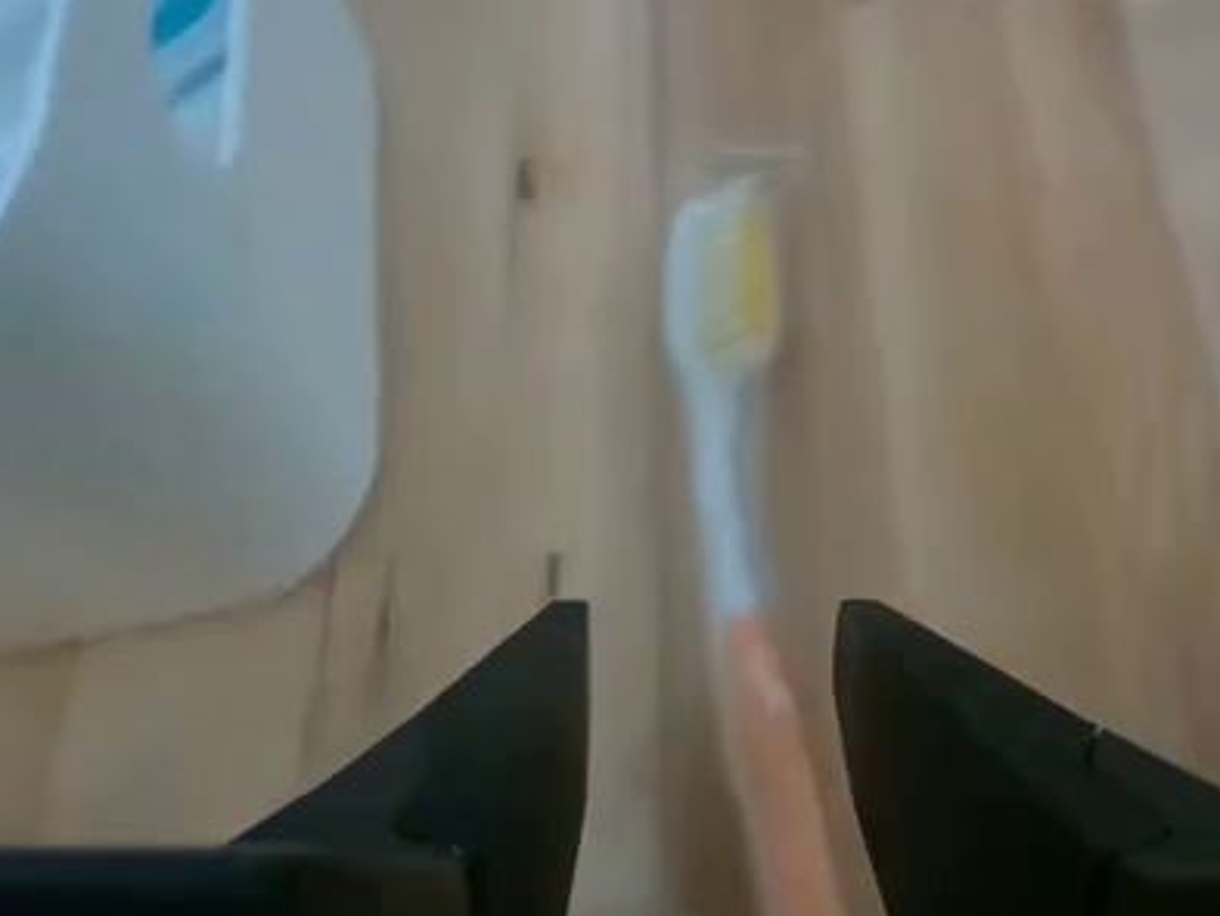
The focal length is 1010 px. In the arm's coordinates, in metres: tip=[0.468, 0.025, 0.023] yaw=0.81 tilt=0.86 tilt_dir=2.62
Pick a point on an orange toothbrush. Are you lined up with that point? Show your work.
Orange toothbrush: pixel (731, 572)
Spot straight below the gripper: (771, 705)
Gap right in the image ≈ -0.005 m
Gap up in the image ≈ 0.018 m
Image right, in the arm's axes = (cos(yaw), sin(yaw)) = (cos(0.81), sin(0.81)) = (0.689, 0.724)
Image up, in the arm's axes = (-sin(yaw), cos(yaw)) = (-0.724, 0.689)
Move = gap right * image right + gap up * image up = -0.005 * (0.689, 0.724) + 0.018 * (-0.724, 0.689) = (-0.016, 0.009) m
Goal = tip + move = (0.468, 0.025) + (-0.016, 0.009) = (0.452, 0.034) m
Distance to move = sqrt((-0.016)^2 + 0.009^2) = 0.018 m
Lined up (within 0.02 m)? 0.018 < 0.02, so yes
